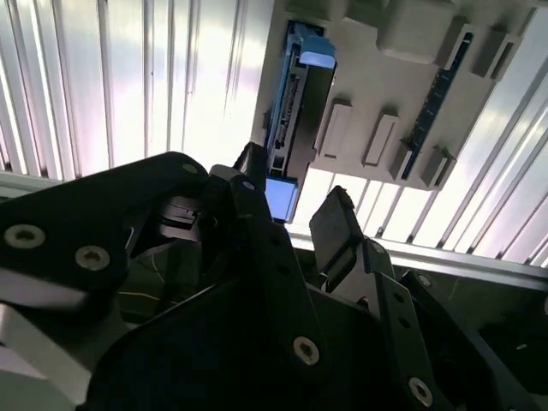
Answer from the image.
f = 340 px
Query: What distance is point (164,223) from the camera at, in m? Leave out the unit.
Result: 0.102
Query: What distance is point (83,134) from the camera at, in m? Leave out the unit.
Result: 0.359
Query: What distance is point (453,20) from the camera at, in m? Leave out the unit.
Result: 0.280
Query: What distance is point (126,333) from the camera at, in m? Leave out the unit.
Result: 0.062
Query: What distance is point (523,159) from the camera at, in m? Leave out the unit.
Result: 0.355
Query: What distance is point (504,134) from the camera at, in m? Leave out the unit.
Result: 0.342
